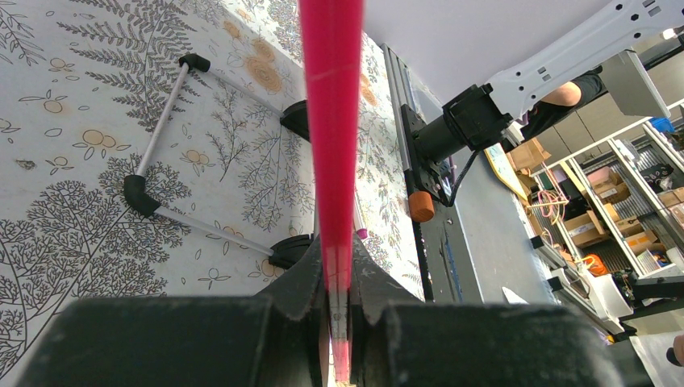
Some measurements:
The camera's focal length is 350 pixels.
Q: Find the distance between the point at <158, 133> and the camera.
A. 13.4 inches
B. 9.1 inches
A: B
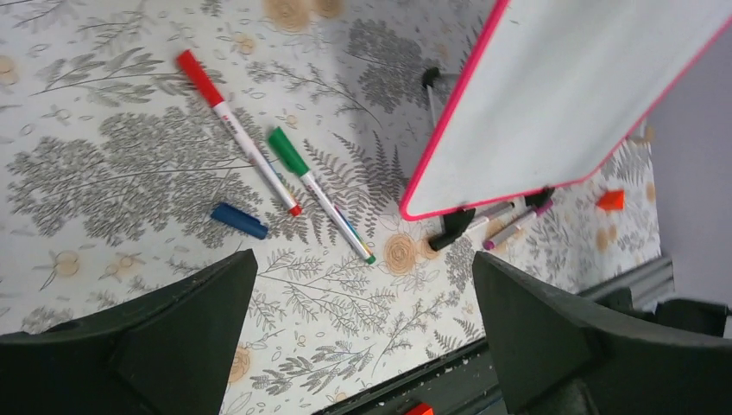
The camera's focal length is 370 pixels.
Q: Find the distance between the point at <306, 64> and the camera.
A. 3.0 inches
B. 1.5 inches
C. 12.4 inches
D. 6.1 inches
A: C
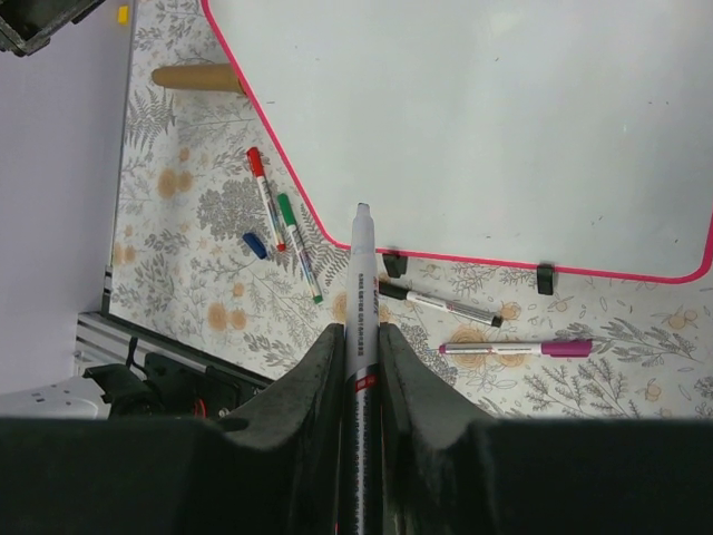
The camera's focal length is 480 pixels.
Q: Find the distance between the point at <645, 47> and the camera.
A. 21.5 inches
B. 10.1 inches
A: B
